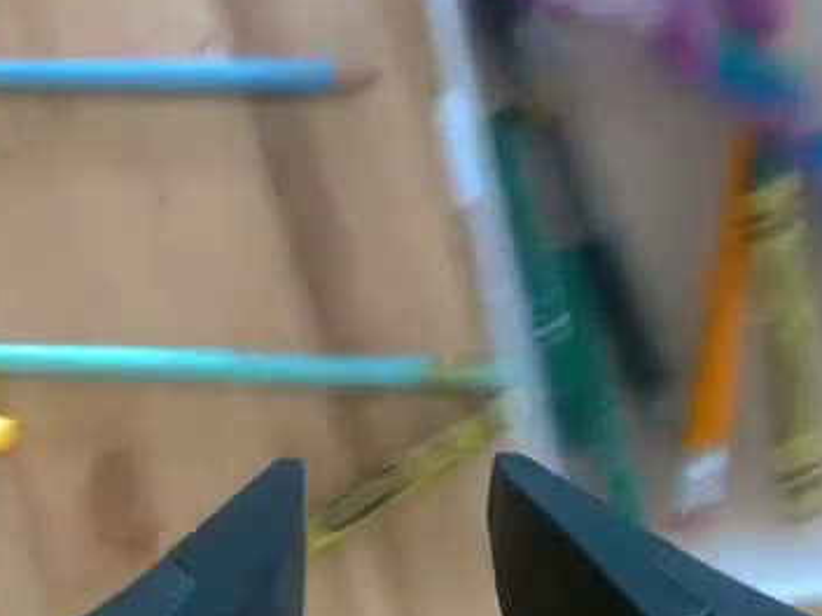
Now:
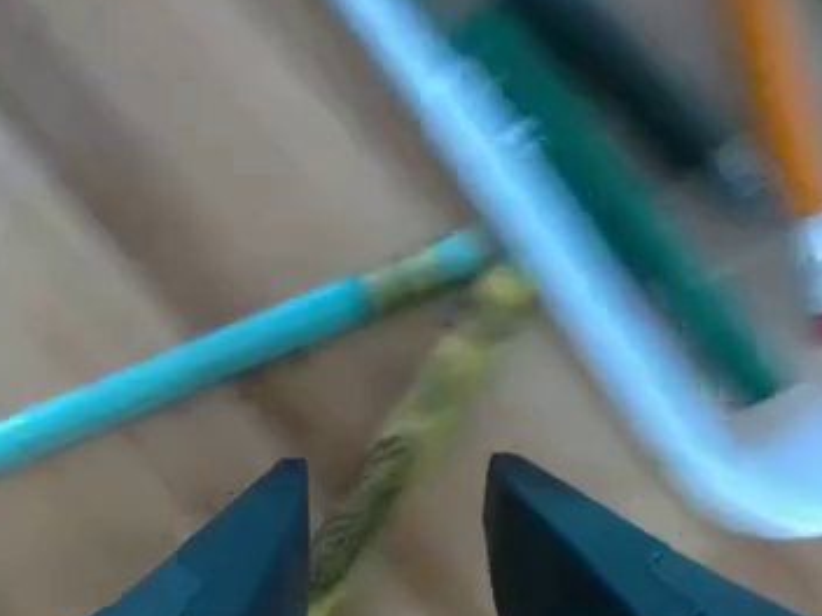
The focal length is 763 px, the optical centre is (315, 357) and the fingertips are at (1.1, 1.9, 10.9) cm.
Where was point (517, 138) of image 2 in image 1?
[554, 327]
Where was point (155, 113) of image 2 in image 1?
[355, 220]
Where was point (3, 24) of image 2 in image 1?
[293, 132]
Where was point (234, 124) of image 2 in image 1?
[396, 246]
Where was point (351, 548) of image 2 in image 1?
[357, 513]
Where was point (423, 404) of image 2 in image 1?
[432, 452]
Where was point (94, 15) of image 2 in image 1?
[344, 150]
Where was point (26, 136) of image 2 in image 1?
[278, 201]
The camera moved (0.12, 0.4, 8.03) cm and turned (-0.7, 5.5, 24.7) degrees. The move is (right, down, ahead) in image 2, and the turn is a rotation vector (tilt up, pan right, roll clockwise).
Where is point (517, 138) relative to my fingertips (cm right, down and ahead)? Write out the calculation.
Same point in image 1: (554, 327)
Lens distortion: small
With the camera's turn undone = (554, 327) rotated by (0.7, -5.5, -24.7) degrees = (443, 239)
Shift in y = 239 - 138 = 101 px
Pixels from centre = 239 - 357 = -118 px
Depth = (focal length * move down - pixels from centre * move ahead) / shift = (763 * 0.4 - (-118) * 8.03) / 101 = (305.2 - (-947.54)) / 101 = 1252.74 / 101 = 12.4 cm
Right of the camera = (x - centre x) * depth / focal length = (517 - 315) * 12.4 / 763 = 3.3 cm
Down from the camera = (y - centre y) * depth / focal length = (138 - 357) * 12.4 / 763 = -3.6 cm
From the fingertips = (right, down, depth) - fingertips = (3.3, -3.6, 12.4) - (1.1, 1.9, 10.9) = (2.2, -5.5, 1.5) cm
Between the fingers? no
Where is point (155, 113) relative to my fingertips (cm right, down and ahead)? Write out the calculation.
Same point in image 1: (355, 220)
Lens distortion: small
With the camera's turn undone = (355, 220) rotated by (0.7, -5.5, -24.7) degrees = (221, 222)
Shift in y = 222 - 113 = 109 px
Pixels from centre = 222 - 357 = -135 px
Depth = (focal length * move down - pixels from centre * move ahead) / shift = (763 * 0.4 - (-135) * 8.03) / 109 = (305.2 - (-1084.05)) / 109 = 1389.25 / 109 = 12.7 cm
Right of the camera = (x - centre x) * depth / focal length = (155 - 315) * 12.7 / 763 = -2.7 cm
Down from the camera = (y - centre y) * depth / focal length = (113 - 357) * 12.7 / 763 = -4.1 cm
From the fingertips = (right, down, depth) - fingertips = (-2.7, -4.1, 12.7) - (1.1, 1.9, 10.9) = (-3.8, -6.0, 1.8) cm
Between the fingers? no
